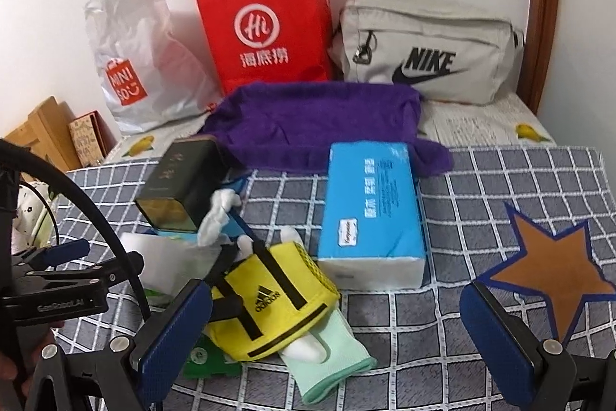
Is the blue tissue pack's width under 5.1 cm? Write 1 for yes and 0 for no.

0

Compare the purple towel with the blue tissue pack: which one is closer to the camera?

blue tissue pack

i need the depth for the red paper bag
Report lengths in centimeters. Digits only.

43.1

